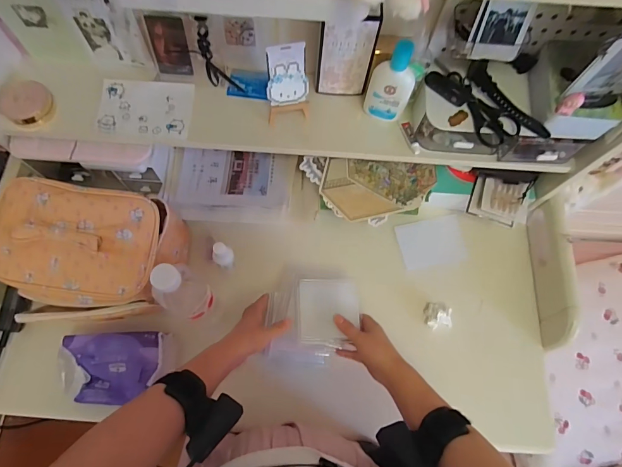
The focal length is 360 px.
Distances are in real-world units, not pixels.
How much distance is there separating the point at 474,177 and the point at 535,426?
0.425 metres

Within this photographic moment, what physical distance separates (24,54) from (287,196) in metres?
0.484

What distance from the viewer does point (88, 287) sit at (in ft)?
1.528

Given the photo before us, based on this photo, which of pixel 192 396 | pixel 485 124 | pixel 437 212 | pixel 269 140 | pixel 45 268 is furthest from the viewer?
pixel 437 212

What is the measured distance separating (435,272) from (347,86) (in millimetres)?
403

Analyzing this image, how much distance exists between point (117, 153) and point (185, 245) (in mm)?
181

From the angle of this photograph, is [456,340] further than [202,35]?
Yes

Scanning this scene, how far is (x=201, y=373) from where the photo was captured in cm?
41.7

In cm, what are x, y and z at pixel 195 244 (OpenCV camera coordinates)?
(-21.2, 2.1, 64.0)

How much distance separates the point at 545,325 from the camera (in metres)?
0.617

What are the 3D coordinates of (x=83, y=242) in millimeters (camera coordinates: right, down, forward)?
(-295, 13, 449)

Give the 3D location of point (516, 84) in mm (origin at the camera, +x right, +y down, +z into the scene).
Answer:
(303, -219, 565)

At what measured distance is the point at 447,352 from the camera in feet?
2.091

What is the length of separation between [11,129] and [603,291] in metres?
1.204

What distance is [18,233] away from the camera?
0.445 meters

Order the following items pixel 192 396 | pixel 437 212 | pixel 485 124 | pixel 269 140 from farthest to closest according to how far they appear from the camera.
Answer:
1. pixel 437 212
2. pixel 269 140
3. pixel 485 124
4. pixel 192 396

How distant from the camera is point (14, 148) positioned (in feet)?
1.895

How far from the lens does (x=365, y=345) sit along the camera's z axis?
47.8 cm

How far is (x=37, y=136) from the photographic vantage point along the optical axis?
57.0 cm

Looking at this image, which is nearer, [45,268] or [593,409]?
[45,268]

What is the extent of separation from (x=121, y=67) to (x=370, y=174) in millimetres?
451

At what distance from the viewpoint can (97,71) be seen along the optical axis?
1.957 ft

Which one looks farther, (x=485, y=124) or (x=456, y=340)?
(x=456, y=340)
